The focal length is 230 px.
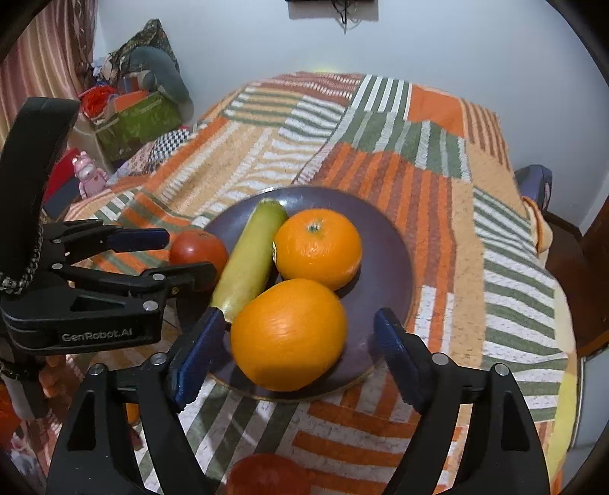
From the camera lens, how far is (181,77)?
1049mm

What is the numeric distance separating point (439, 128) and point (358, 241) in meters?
0.313

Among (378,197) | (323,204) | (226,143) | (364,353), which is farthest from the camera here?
(226,143)

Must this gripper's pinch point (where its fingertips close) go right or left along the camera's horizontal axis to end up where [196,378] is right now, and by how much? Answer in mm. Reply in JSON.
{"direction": "left", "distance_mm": 40}

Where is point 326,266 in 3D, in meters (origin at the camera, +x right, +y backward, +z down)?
(0.019, -0.150, 0.009)

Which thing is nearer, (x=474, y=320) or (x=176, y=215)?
(x=474, y=320)

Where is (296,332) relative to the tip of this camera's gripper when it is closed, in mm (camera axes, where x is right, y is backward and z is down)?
(-2, 24, 1)

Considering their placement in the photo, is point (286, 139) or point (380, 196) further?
point (286, 139)

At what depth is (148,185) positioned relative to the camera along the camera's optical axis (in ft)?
0.822

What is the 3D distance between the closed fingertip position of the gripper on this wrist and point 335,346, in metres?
0.027

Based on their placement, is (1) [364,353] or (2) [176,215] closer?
(1) [364,353]

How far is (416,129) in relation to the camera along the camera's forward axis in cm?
30.1

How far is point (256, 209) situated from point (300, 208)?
44 millimetres

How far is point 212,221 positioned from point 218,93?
135.3 centimetres

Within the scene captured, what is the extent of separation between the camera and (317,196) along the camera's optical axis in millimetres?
224

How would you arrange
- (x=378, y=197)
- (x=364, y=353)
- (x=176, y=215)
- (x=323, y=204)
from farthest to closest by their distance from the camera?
1. (x=176, y=215)
2. (x=378, y=197)
3. (x=323, y=204)
4. (x=364, y=353)

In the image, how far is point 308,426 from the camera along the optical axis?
0.118 metres

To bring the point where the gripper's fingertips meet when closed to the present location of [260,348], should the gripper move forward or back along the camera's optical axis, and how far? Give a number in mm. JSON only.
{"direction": "back", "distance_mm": 24}

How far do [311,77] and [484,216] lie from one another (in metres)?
0.413

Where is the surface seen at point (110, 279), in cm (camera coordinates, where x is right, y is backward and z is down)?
(-9.2, -8.8, 1.3)

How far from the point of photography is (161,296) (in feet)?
0.322

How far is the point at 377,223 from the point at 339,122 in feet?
0.759

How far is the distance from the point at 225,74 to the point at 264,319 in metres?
1.441

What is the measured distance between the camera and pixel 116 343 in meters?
0.076

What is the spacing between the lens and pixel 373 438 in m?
0.109

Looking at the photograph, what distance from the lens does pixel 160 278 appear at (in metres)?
0.107

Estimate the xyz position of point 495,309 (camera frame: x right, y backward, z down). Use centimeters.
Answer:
(17.2, -14.7, 5.0)
